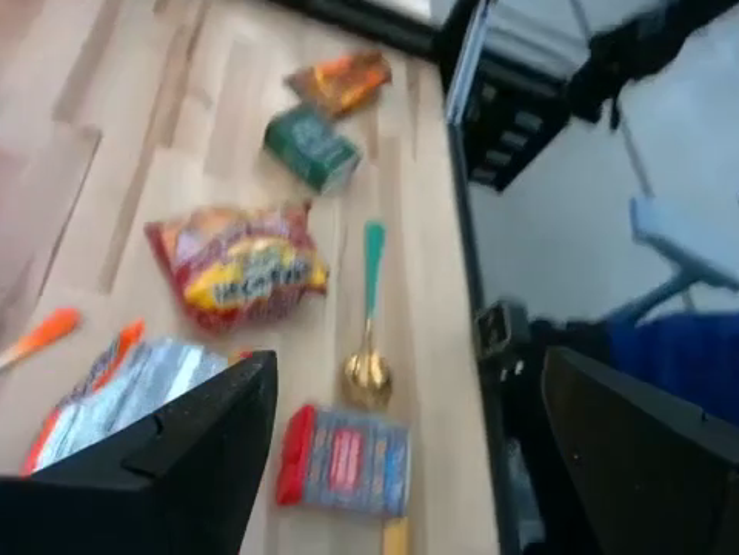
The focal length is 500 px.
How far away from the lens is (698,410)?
76mm

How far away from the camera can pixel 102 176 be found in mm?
417

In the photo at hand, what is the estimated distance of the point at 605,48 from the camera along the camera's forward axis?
2.280 ft

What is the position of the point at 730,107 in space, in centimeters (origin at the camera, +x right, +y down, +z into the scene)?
(236.2, -111.3, 325.1)

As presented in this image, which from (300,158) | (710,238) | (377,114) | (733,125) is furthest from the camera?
(733,125)

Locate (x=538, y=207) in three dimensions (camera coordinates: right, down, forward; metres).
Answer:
(0.662, -0.275, 1.964)

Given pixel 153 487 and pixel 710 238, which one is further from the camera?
pixel 710 238

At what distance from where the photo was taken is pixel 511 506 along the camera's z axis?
16.18 inches

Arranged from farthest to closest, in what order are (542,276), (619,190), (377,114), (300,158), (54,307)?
(619,190), (542,276), (377,114), (300,158), (54,307)

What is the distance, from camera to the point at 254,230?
0.398m

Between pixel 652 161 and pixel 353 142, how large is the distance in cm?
246.1

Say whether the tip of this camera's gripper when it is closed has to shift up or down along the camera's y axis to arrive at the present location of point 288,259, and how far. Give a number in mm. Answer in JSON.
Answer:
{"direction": "up", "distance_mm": 34}

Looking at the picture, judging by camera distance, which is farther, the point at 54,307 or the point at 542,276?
the point at 542,276

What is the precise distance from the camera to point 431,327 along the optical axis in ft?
1.546

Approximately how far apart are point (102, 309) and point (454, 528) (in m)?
0.314

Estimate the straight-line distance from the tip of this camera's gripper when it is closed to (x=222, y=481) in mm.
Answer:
48

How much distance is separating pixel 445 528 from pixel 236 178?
1.155 ft

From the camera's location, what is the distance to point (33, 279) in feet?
1.165

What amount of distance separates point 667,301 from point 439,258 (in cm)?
57.4

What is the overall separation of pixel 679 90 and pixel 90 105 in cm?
356.5

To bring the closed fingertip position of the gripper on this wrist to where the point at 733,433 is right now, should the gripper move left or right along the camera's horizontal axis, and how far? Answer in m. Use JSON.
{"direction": "right", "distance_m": 0.040}

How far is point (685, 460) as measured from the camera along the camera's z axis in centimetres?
6.5

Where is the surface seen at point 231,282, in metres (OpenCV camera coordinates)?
(-0.102, 0.004, 0.369)

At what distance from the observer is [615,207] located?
85.67 inches

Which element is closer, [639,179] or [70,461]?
[70,461]

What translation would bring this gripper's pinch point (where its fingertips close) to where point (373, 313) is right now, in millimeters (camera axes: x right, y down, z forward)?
(-6, 13, 344)

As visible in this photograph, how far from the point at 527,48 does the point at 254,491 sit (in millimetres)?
864
